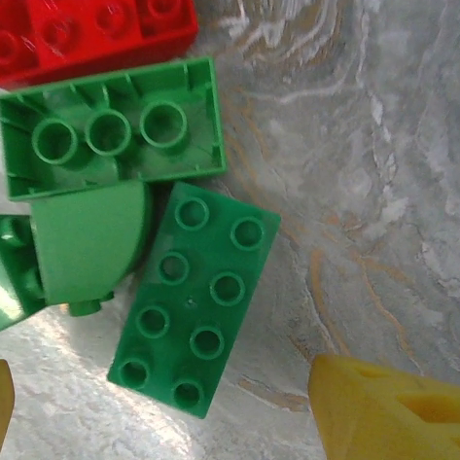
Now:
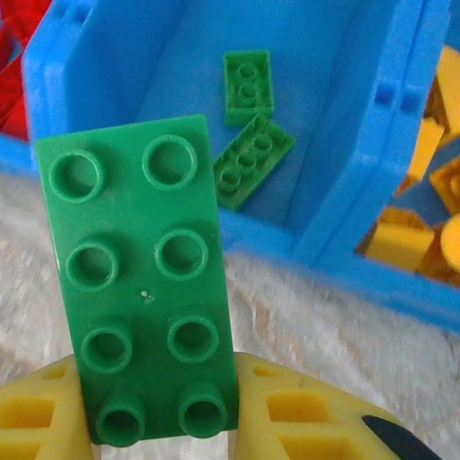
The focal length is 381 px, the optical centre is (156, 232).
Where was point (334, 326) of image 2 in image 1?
out of view
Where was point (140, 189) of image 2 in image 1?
moved
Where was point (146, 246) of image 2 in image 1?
moved
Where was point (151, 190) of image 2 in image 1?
moved
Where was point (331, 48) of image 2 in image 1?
out of view
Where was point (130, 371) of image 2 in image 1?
moved
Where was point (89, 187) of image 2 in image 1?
moved
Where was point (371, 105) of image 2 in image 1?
out of view
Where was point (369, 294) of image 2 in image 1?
out of view
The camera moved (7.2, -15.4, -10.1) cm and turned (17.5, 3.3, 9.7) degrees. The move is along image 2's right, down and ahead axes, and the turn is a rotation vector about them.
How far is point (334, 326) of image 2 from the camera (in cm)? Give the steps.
Same point in image 1: out of view, so can't triangulate
Depth ≈ 24.2 cm
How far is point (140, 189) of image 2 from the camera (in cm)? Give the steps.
Same point in image 1: it moved, so can't triangulate
Depth ≈ 7.3 cm
